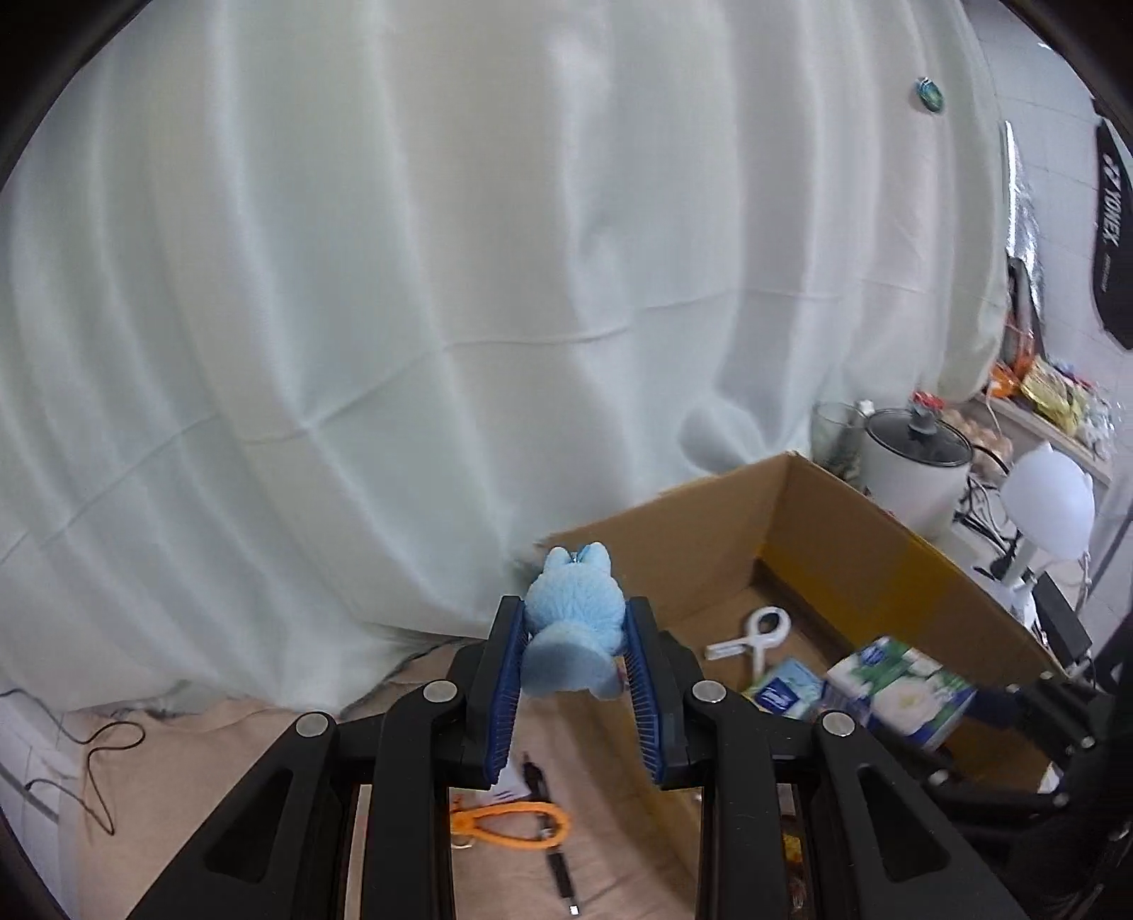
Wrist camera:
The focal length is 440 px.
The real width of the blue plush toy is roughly 0.026 meters.
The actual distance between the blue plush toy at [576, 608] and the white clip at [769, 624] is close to 0.359 meters.
